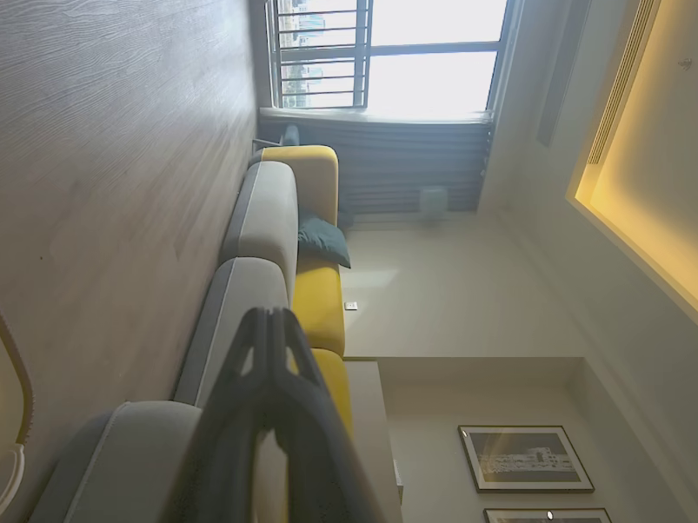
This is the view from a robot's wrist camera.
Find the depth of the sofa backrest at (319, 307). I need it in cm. 246.7 cm
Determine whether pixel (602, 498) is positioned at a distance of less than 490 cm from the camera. Yes
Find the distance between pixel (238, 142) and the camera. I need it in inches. 103.7 in
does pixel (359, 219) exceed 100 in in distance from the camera Yes
